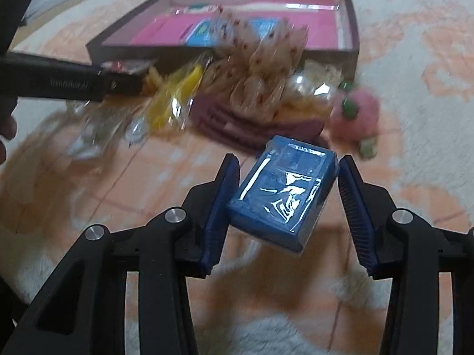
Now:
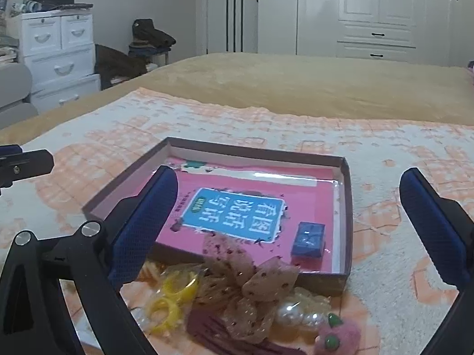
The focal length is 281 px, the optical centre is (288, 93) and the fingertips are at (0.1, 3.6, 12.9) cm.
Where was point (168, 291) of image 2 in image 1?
[171, 87]
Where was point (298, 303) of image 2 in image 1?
[308, 71]
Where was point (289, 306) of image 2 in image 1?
[299, 76]
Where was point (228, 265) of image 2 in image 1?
[234, 41]
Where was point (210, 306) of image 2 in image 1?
[215, 94]
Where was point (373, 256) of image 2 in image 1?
[381, 58]
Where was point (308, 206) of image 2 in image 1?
[311, 24]
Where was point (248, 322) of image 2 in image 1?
[256, 94]
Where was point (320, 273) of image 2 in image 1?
[327, 50]
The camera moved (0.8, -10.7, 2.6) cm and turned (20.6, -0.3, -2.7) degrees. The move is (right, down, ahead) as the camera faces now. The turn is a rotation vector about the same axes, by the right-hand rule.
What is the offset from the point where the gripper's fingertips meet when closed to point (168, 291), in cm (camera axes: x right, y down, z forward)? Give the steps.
In image 1: (171, 87)
Lens distortion: too large to triangulate
Depth by eye ≈ 18.3 cm
Right of the camera ≈ -10.5 cm
Down from the camera ≈ 17.3 cm
Offset = (right, down, depth) − fingertips = (-10.5, 17.3, 18.3) − (0.1, 3.6, 12.9) = (-10.6, 13.7, 5.4) cm
Would the fingertips close on that exact spot? no
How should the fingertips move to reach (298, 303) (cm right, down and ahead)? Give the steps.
In image 1: (308, 71)
Lens distortion: too large to triangulate
Depth by eye ≈ 18.0 cm
Right of the camera ≈ 0.8 cm
Down from the camera ≈ 17.0 cm
Offset = (right, down, depth) − fingertips = (0.8, 17.0, 18.0) − (0.1, 3.6, 12.9) = (0.7, 13.4, 5.1) cm
Would the fingertips close on that exact spot? no
